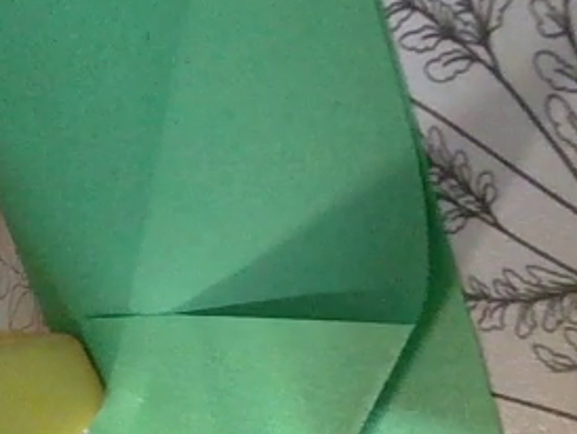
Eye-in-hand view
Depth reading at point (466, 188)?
Roughly 3.2 in.
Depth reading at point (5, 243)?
Roughly 6.3 in.
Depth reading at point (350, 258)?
Roughly 3.7 in.
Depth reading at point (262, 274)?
Roughly 4.2 in.
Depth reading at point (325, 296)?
Roughly 3.9 in.
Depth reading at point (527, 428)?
Roughly 3.3 in.
